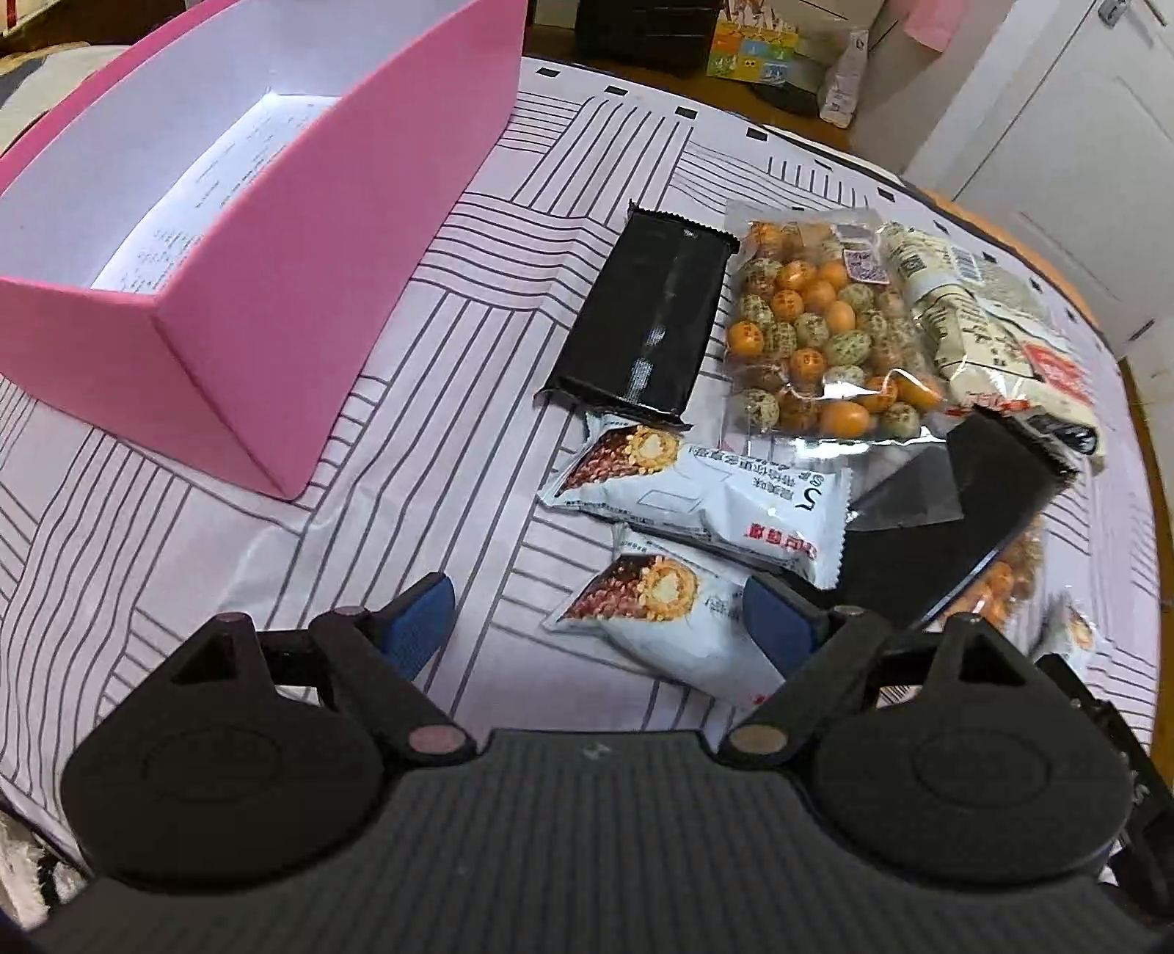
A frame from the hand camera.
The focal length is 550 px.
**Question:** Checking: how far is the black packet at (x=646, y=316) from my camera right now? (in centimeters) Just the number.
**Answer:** 22.0

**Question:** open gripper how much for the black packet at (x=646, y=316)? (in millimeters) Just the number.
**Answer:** 54

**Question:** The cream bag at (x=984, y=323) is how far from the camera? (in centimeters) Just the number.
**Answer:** 21.0

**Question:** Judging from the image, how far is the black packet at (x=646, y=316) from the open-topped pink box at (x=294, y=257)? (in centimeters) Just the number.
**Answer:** 14.0

